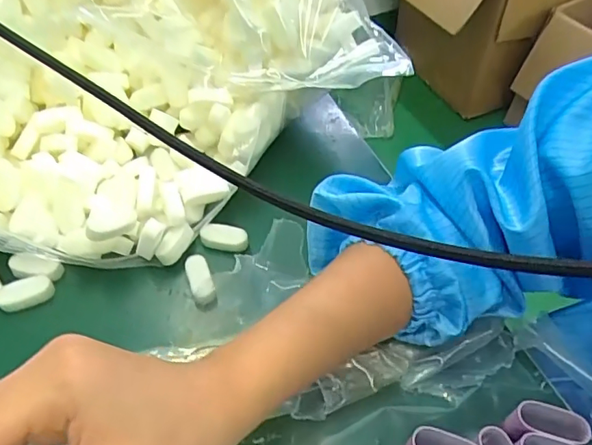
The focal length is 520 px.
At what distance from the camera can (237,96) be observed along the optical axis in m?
0.387

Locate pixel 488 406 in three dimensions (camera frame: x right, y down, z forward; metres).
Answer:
(0.110, 0.105, 0.295)

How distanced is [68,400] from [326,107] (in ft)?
1.143

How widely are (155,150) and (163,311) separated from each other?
0.414 feet

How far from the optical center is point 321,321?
0.252 meters

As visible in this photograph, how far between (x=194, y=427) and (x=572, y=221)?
0.722 ft

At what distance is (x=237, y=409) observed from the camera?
0.226m

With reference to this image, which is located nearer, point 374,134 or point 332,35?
point 332,35

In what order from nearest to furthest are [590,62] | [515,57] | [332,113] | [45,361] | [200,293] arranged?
[45,361], [590,62], [200,293], [332,113], [515,57]

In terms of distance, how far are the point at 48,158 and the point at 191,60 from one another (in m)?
0.126

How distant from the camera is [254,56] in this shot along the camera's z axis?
37.5 centimetres

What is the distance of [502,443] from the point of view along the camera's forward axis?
10.04 inches

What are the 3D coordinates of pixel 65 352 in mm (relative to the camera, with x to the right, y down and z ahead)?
(-86, 49, 193)

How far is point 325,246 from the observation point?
0.340 m

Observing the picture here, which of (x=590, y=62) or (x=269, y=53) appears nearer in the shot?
(x=590, y=62)

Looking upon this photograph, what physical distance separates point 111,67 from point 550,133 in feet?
1.023

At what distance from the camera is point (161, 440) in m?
0.199

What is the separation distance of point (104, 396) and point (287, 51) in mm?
274

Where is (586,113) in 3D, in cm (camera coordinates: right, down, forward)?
(15.1, -5.7, 26.9)

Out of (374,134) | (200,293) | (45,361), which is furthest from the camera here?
(374,134)

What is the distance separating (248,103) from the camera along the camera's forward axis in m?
0.394

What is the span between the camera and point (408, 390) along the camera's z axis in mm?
302

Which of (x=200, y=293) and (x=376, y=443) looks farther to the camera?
(x=200, y=293)
